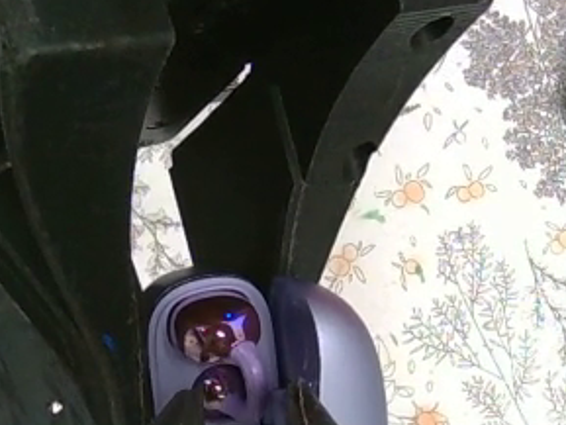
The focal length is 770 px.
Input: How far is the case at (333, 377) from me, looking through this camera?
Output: Depth: 6 inches.
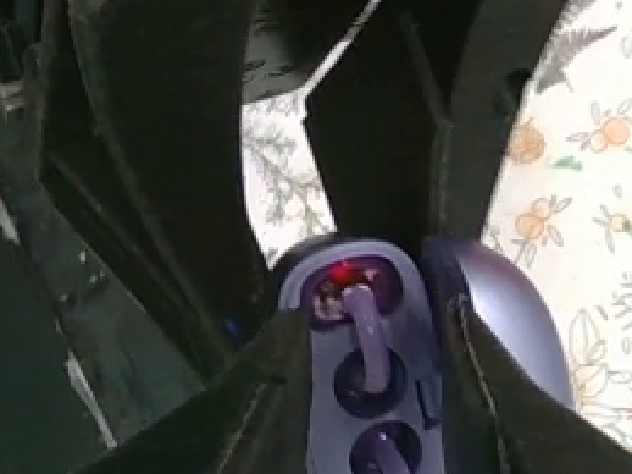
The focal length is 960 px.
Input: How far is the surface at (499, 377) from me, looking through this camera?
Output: Depth: 4 inches.
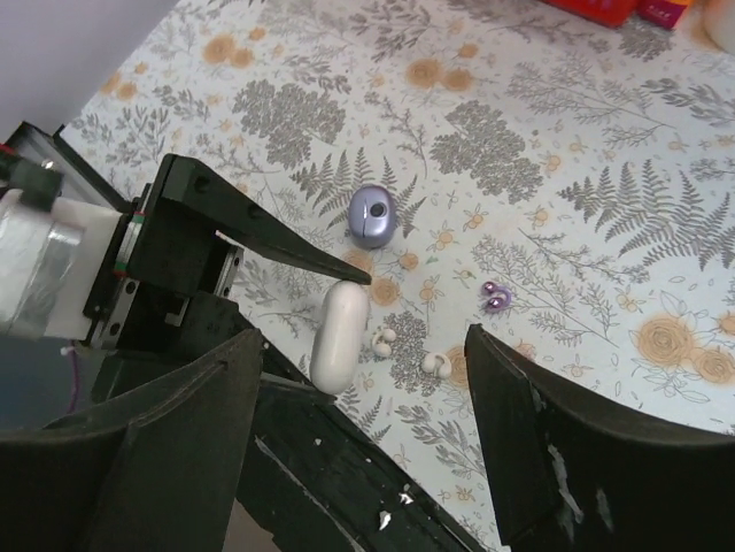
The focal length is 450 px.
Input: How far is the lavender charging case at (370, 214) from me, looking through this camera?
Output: Depth: 18 inches.
